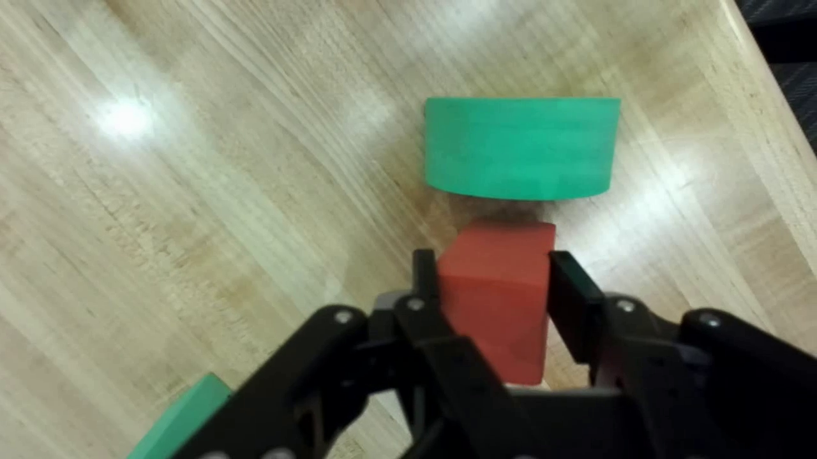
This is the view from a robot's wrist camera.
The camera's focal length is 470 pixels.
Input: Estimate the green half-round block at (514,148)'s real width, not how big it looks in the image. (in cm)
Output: 3.7
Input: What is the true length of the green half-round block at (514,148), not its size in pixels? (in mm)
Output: 75
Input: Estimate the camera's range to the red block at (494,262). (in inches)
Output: 6.5
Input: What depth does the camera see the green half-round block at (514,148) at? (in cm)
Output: 17.4
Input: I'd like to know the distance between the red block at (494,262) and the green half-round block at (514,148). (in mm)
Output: 44
